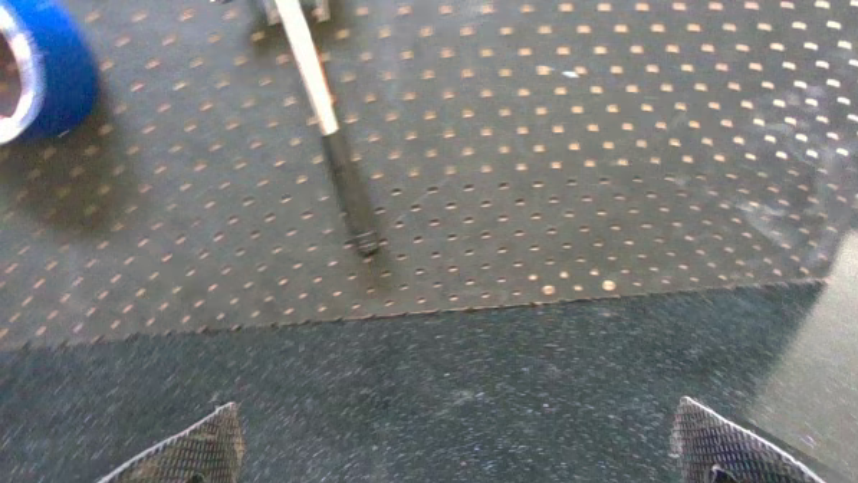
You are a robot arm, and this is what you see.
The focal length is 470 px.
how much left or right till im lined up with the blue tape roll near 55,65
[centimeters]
Roughly 21.7 cm to the left for the blue tape roll near 55,65.
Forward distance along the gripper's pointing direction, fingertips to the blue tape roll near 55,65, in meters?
I'd say 0.191 m.
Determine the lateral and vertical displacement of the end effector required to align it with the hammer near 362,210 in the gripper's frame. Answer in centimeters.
In the gripper frame, pointing the fingers straight at the hammer near 362,210 calls for a shift of 7.2 cm to the left and 5.3 cm down.
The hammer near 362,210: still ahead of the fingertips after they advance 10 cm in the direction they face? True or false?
true
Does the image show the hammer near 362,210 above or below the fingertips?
The hammer near 362,210 appears above the fingertips in the image.
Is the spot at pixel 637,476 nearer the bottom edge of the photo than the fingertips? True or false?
True.
